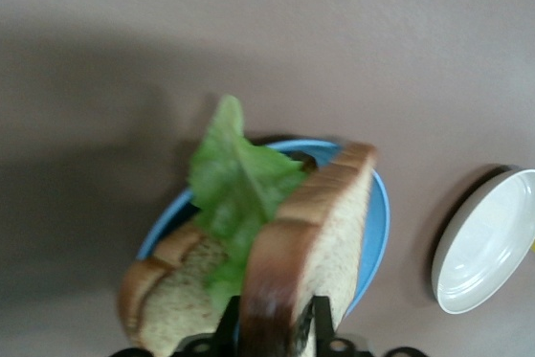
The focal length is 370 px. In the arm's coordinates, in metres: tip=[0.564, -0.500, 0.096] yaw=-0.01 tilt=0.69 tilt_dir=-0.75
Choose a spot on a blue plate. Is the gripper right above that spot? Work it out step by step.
Blue plate: at (323, 150)
Going straight down, the gripper lands at: (244, 264)
Offset right in the picture: about 0.080 m
Offset up in the picture: about 0.026 m
Picture right, in the arm's axes = (cos(yaw), sin(yaw)) = (cos(-0.01), sin(-0.01)) = (1.000, -0.010)
Picture up, in the arm's axes = (-sin(yaw), cos(yaw)) = (0.010, 1.000)
Move = offset right * picture right + offset up * picture up = 0.080 * (1.000, -0.010) + 0.026 * (0.010, 1.000) = (0.080, 0.025) m
New position = tip + move = (0.564, -0.500) + (0.080, 0.025) = (0.644, -0.475) m
Length of the move = sqrt(0.080^2 + 0.025^2) = 0.084 m
Lined up (within 0.02 m)? 0.084 >= 0.02, so no
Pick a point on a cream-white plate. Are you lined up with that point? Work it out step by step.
Cream-white plate: at (490, 234)
Going straight down, the gripper lands at: (244, 264)
Offset right in the picture: about 0.344 m
Offset up in the picture: about -0.167 m, after correcting for the viewing angle (in raw pixels, the point is above the landing spot)
Picture right, in the arm's axes = (cos(yaw), sin(yaw)) = (cos(-0.01), sin(-0.01)) = (1.000, -0.010)
Picture up, in the arm's axes = (-sin(yaw), cos(yaw)) = (0.010, 1.000)
Move = offset right * picture right + offset up * picture up = 0.344 * (1.000, -0.010) + (-0.167) * (0.010, 1.000) = (0.342, -0.170) m
New position = tip + move = (0.564, -0.500) + (0.342, -0.170) = (0.906, -0.670) m
Length of the move = sqrt(0.342^2 + (-0.170)^2) = 0.382 m
Lined up (within 0.02 m)? 0.382 >= 0.02, so no
